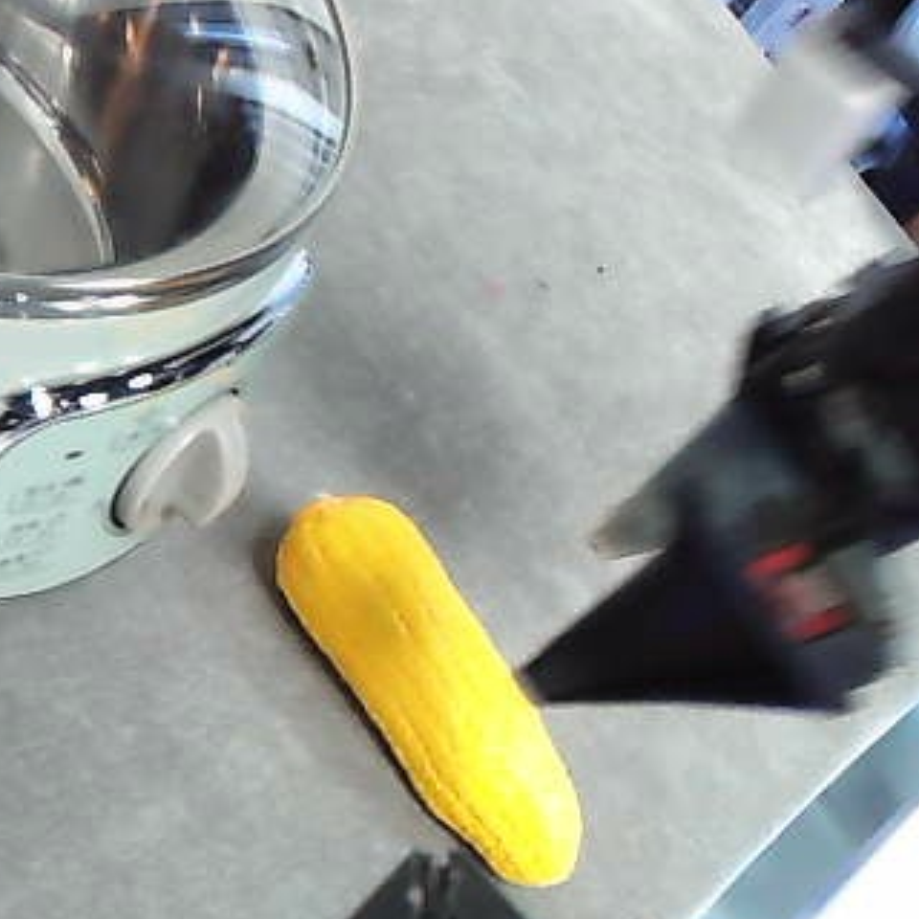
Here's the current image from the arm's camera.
- Sighting down the gripper, is the corn @ (366, 587) within 3.9 cm of that line? Yes or no?
- no
- Are my finger tips less than 14 cm off from the knob @ (188, 481)? Yes or no?
- no
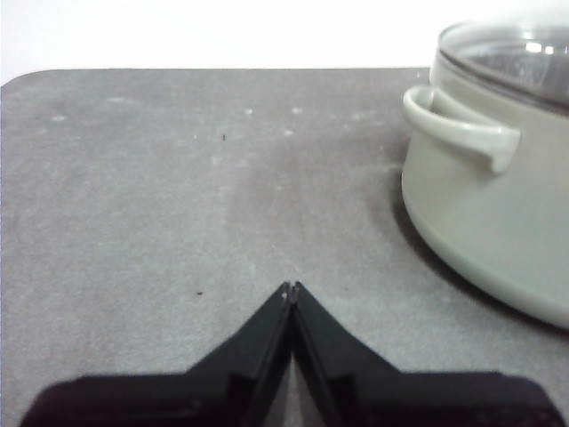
- Are my finger tips less than 31 cm off from the pot @ (484, 178)? Yes or no?
- yes
